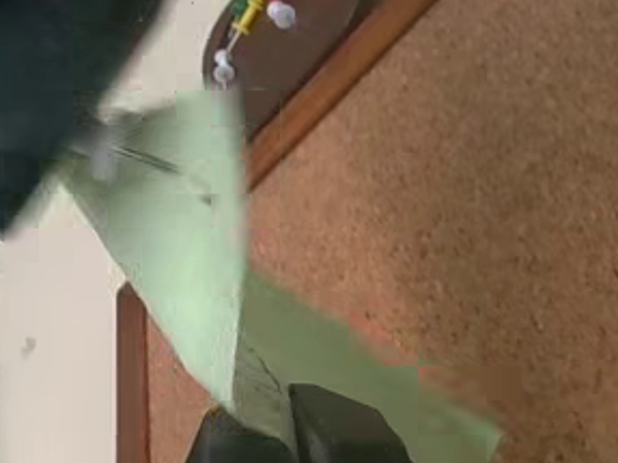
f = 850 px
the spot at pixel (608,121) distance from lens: 7.1 inches
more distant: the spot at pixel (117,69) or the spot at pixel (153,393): the spot at pixel (153,393)
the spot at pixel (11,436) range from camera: 16.8 inches
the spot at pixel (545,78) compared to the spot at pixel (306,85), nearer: the spot at pixel (545,78)
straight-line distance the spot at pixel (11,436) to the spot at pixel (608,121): 13.9 inches
